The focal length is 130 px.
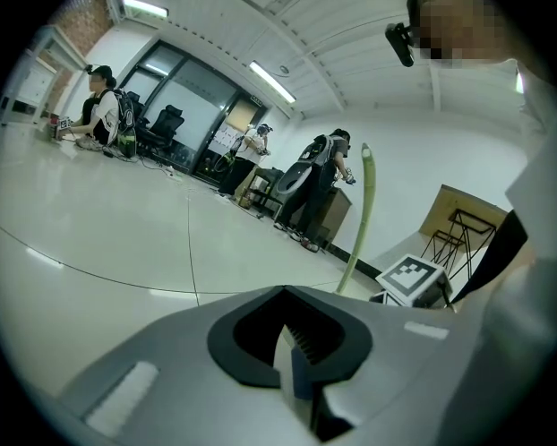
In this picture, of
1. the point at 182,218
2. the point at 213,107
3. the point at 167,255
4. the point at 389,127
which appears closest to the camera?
the point at 167,255

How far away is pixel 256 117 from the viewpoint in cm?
315.1

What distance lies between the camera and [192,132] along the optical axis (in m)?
2.487

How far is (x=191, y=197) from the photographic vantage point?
931 mm

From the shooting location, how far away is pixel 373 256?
134.6 centimetres

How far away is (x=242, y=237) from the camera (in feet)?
2.283

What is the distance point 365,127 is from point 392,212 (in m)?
1.613

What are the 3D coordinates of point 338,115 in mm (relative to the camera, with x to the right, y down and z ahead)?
(1315, -2352, 2318)

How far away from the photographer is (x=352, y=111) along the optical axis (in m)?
2.084

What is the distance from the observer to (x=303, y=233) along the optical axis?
56.99 inches

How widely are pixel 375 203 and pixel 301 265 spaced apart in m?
1.433

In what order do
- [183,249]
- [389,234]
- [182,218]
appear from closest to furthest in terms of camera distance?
[183,249] → [182,218] → [389,234]

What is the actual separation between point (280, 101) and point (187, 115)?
7.987 feet

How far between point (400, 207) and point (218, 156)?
3.824 metres

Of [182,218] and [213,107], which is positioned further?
[213,107]

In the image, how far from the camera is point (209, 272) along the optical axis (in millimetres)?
313

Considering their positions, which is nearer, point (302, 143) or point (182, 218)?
point (182, 218)

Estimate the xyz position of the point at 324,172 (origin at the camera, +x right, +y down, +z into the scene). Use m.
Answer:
(0.501, -0.550, 1.371)

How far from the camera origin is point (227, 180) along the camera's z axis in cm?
211.8

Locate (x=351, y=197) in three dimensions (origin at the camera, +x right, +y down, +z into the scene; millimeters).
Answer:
(1029, -360, 1751)

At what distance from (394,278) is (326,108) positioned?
151.87 inches

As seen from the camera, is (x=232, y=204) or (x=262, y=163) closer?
(x=232, y=204)

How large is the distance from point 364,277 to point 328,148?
1402 mm
